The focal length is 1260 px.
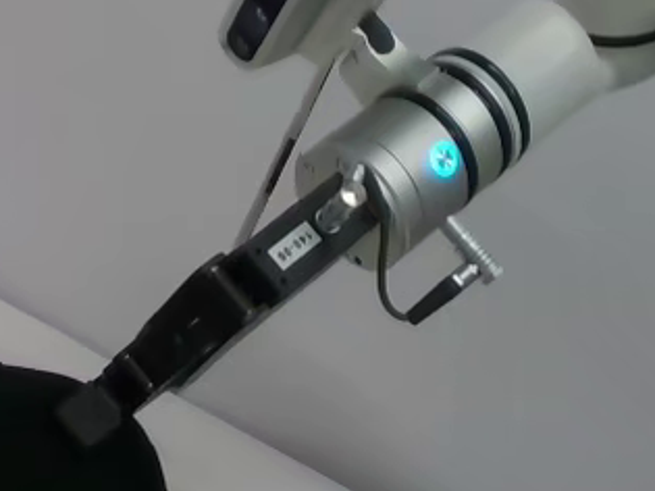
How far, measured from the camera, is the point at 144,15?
34.07 inches

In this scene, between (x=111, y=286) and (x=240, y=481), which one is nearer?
(x=240, y=481)

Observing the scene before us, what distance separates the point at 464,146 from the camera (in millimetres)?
514

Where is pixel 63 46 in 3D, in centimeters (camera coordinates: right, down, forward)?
(-18.3, -13.7, 87.7)

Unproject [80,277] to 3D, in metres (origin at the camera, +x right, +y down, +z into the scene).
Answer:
(-0.174, 0.023, 0.885)

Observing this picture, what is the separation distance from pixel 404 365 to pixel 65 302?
0.243 metres

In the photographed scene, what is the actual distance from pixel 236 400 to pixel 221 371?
2.3 cm

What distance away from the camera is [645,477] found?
0.821 meters

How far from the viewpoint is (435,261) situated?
0.839 m

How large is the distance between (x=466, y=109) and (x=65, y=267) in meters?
0.446

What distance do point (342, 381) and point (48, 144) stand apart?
0.263 metres

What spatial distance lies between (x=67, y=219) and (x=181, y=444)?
0.659 ft

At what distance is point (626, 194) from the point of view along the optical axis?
81.3cm

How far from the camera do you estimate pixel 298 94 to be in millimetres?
850

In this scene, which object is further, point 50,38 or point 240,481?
point 50,38

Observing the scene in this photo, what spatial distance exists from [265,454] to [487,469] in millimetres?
148

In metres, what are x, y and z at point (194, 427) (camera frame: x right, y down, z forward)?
(-0.087, 0.119, 0.823)

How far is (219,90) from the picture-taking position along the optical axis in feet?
2.819

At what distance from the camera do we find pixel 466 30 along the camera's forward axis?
0.827 m

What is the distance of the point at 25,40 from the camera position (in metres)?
0.882
